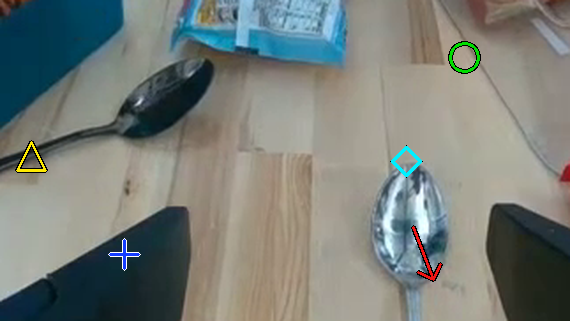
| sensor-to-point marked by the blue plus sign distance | 82 mm |
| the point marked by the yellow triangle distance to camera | 334 mm |
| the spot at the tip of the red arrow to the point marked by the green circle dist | 171 mm |
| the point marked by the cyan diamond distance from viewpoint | 331 mm |
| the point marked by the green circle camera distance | 385 mm |
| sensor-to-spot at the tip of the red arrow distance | 286 mm |
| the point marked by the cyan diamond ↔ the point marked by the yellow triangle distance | 218 mm |
